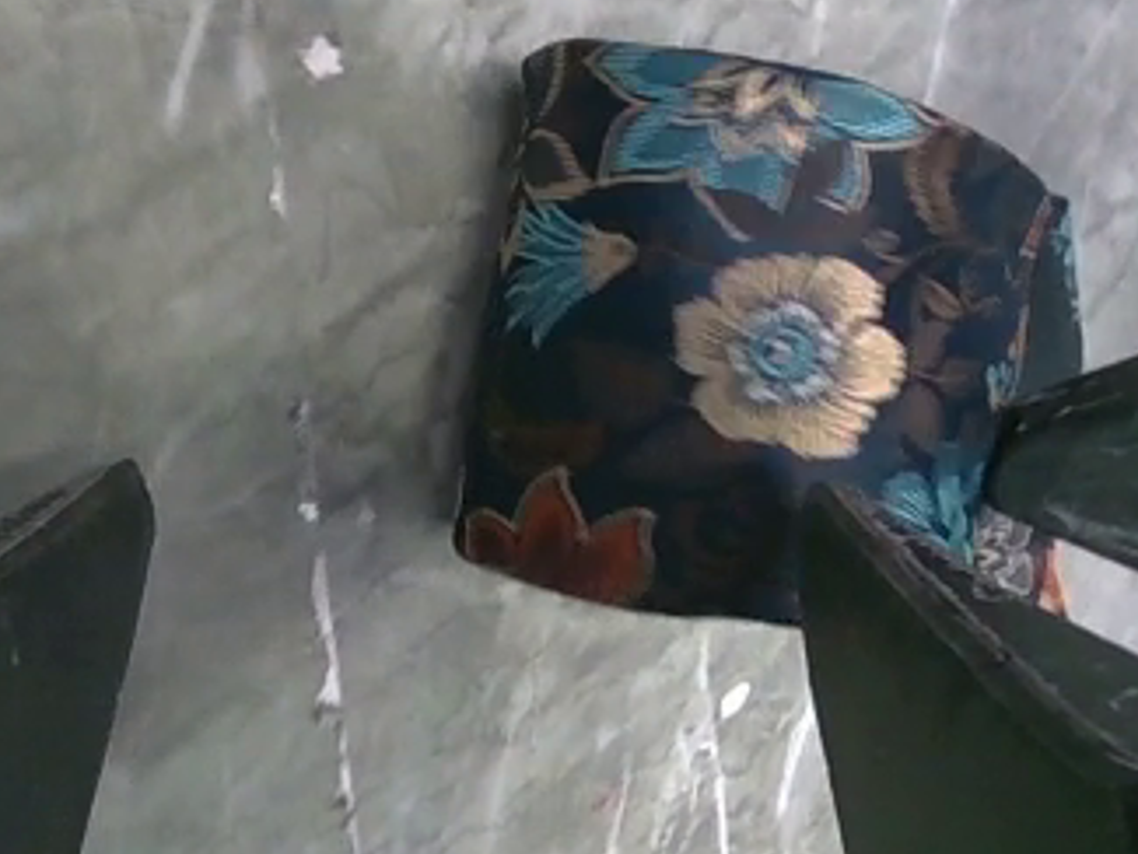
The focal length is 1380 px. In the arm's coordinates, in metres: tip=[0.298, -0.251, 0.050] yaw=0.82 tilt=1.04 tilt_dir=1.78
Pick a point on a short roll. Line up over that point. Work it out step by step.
Short roll: at (754, 337)
Spot straight below the gripper: (270, 460)
Offset right in the picture ≈ 0.041 m
Offset up in the picture ≈ 0.016 m
Picture right, in the arm's axes = (cos(yaw), sin(yaw)) = (cos(0.82), sin(0.82)) = (0.682, 0.731)
Picture up, in the arm's axes = (-sin(yaw), cos(yaw)) = (-0.731, 0.682)
Move = offset right * picture right + offset up * picture up = 0.041 * (0.682, 0.731) + 0.016 * (-0.731, 0.682) = (0.016, 0.041) m
New position = tip + move = (0.298, -0.251) + (0.016, 0.041) = (0.314, -0.210) m
Distance to move = sqrt(0.016^2 + 0.041^2) = 0.044 m
Already lined up (within 0.02 m)? 0.044 >= 0.02, so no
